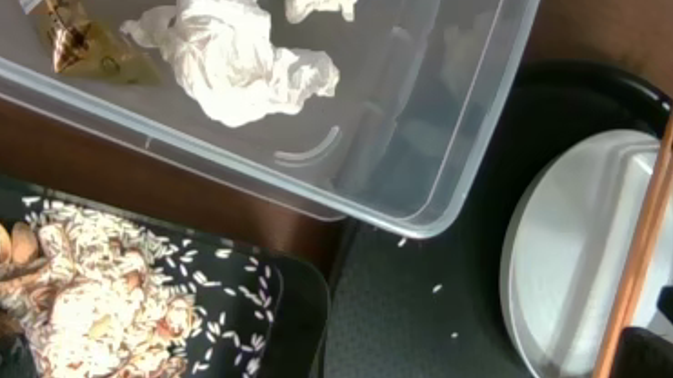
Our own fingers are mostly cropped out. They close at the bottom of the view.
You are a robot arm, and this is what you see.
**How far away does the tissue at column 248, row 79 sit from the point where this was shot, in cm?**
26.4

**Is the tissue at column 248, row 79 left or right of the gripper, and by how much, in cm?**
left by 3.5

